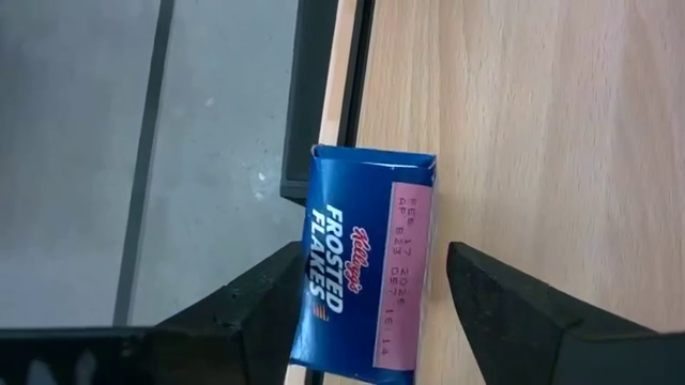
What's the depth of point [405, 229] in this frame? Don't use digits.
Answer: ten centimetres
Give the depth of point [31, 311] relative to the camera. Don't use digits.
Answer: one hundred forty-nine centimetres
Which is nearer in depth, point [75, 119] or point [405, 116]?
Answer: point [405, 116]
Determine whether point [208, 255] or point [439, 293] is closer to the camera.
Answer: point [439, 293]
